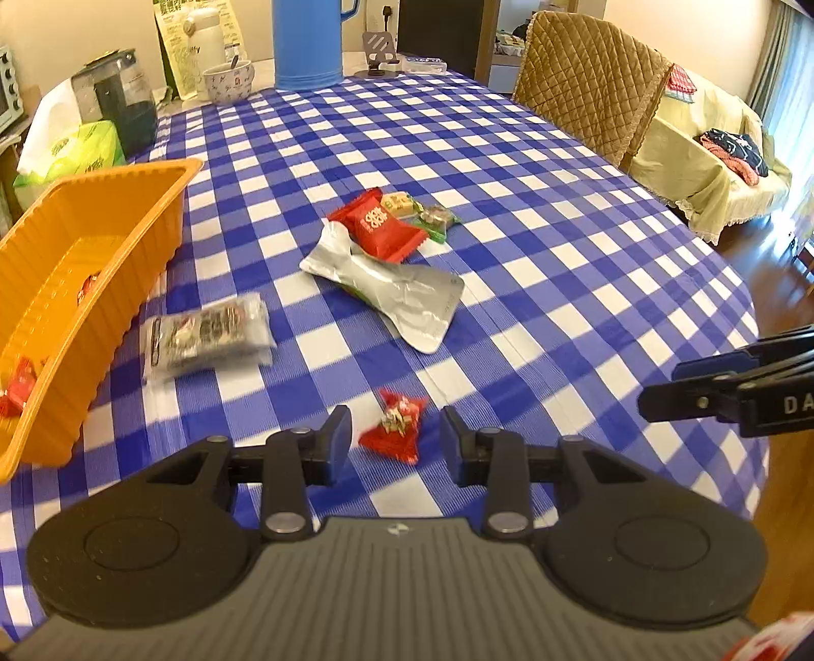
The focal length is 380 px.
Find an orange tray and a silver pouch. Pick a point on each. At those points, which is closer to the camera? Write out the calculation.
Orange tray: pixel (114, 221), depth ≈ 28.2 cm
Silver pouch: pixel (419, 299), depth ≈ 24.0 cm
Compare the depths: 24.0 < 28.2
Closer to the camera: silver pouch
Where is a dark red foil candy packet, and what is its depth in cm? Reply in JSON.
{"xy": [394, 437], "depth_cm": 18.5}
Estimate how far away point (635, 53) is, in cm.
59.9
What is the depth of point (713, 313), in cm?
27.4
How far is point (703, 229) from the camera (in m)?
1.370
